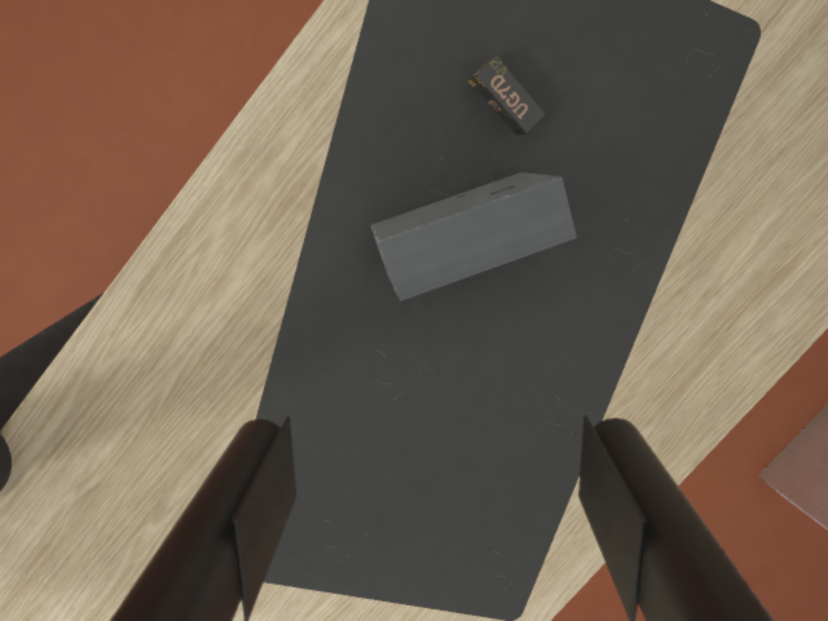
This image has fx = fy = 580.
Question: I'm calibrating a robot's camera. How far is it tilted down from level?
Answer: 73°

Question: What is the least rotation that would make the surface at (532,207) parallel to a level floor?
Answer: 0°

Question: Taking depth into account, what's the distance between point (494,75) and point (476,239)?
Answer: 125 mm

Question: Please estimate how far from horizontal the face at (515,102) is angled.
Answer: 0°

